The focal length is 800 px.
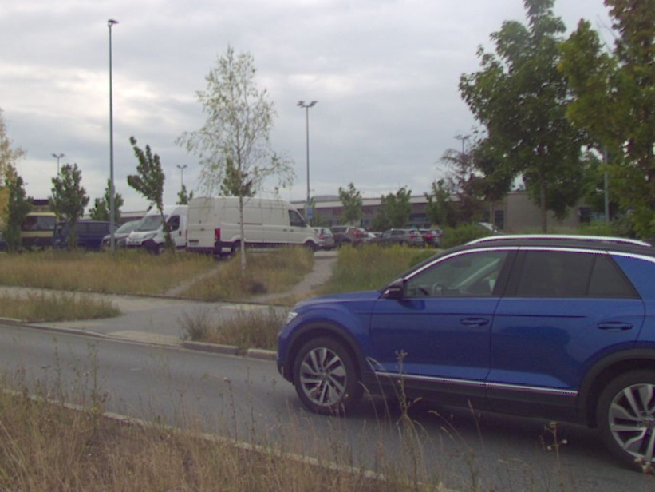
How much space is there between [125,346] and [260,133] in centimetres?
1148

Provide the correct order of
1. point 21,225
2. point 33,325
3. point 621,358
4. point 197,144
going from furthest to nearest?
point 21,225
point 197,144
point 33,325
point 621,358

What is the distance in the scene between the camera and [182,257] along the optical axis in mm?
31517

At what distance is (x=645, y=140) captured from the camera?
9301 mm

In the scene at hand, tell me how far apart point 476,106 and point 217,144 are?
782cm

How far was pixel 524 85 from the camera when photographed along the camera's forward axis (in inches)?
658

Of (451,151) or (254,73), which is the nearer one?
(254,73)

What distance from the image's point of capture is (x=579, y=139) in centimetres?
1732

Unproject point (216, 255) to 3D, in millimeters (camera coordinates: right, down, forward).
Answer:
(-4460, 361, 31244)

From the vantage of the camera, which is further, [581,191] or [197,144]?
[581,191]

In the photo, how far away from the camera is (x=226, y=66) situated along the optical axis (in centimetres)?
2244

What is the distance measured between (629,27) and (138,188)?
77.0ft

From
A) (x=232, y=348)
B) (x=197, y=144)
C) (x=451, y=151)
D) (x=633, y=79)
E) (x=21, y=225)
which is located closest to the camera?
(x=633, y=79)

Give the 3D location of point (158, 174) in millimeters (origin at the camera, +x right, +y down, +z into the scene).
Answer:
(-6751, -2759, 30894)

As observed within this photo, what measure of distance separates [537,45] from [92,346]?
435 inches

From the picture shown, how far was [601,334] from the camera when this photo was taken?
18.7 ft

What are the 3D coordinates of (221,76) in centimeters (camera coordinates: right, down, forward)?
(-303, -465, 2215)

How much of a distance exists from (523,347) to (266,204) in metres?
28.0

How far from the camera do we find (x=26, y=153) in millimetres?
30662

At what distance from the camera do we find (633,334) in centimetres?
565

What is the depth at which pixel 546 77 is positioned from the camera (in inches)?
641

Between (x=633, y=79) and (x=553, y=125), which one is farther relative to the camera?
(x=553, y=125)

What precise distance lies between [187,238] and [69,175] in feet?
28.8
